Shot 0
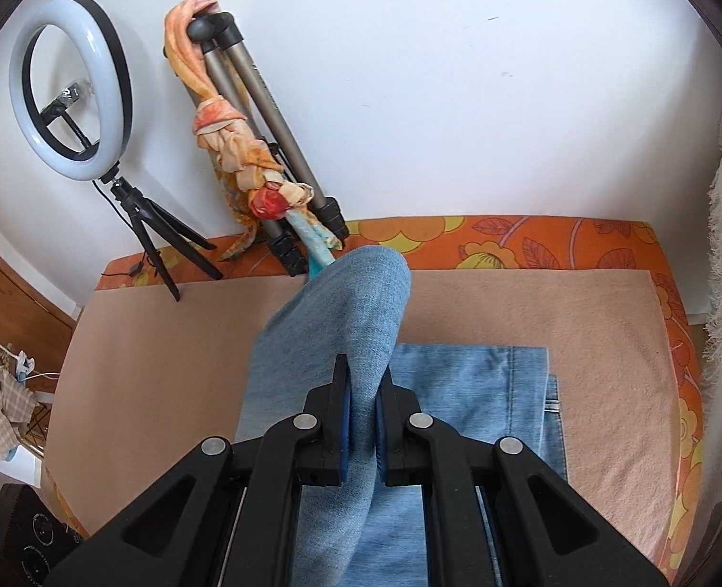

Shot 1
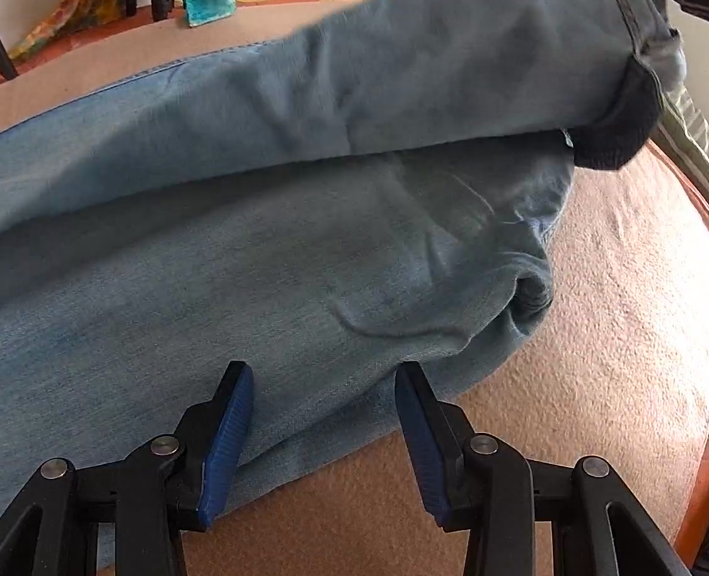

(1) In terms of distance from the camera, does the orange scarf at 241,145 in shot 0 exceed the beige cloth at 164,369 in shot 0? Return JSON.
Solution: {"estimate": false}
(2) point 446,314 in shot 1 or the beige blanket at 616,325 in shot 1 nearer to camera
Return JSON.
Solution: {"estimate": "point 446,314 in shot 1"}
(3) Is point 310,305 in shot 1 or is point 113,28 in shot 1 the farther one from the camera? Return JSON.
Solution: {"estimate": "point 113,28 in shot 1"}
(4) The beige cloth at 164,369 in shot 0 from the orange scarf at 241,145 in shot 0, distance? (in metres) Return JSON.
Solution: {"estimate_m": 0.311}
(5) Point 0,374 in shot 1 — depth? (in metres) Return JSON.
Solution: {"estimate_m": 0.094}
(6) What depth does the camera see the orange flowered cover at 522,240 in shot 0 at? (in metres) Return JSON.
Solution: {"estimate_m": 0.301}
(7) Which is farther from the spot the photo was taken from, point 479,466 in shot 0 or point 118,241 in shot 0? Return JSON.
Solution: {"estimate": "point 118,241 in shot 0"}
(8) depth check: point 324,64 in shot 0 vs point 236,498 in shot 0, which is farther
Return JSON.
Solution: {"estimate": "point 324,64 in shot 0"}
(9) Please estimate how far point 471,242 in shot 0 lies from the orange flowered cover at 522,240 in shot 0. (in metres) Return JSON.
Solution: {"estimate_m": 0.062}
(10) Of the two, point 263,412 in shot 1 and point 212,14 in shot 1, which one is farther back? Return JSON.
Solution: {"estimate": "point 212,14 in shot 1"}
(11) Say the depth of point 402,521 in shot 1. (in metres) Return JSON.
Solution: {"estimate_m": 0.112}
